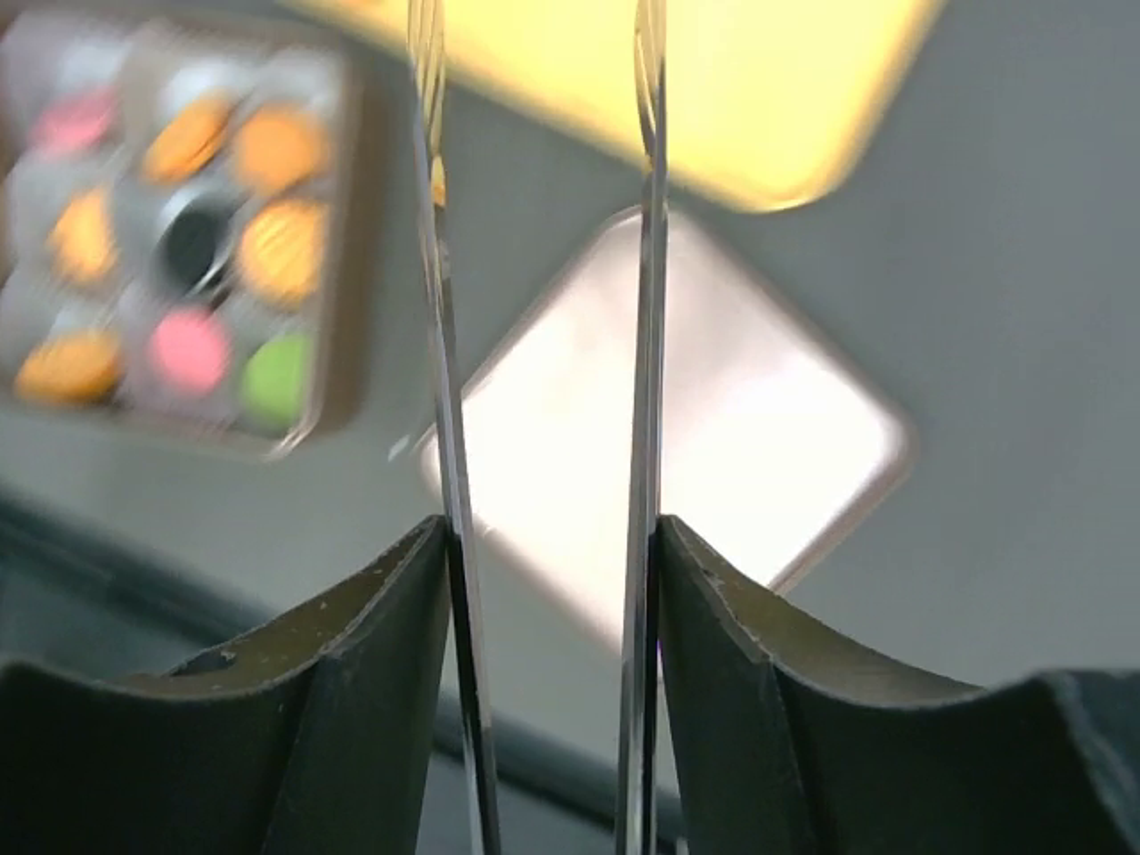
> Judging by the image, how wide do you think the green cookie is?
3.2 centimetres
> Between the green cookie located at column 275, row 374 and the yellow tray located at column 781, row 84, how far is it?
28.4 centimetres
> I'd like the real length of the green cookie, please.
4.5 centimetres
